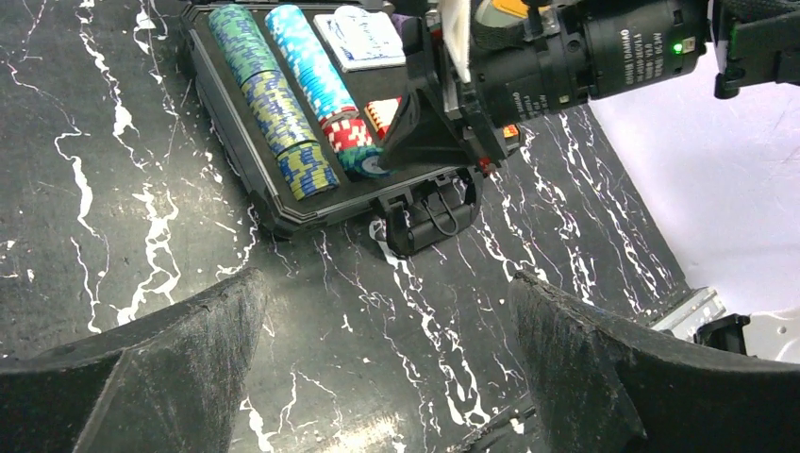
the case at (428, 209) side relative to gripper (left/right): Right
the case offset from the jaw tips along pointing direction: 194 millimetres
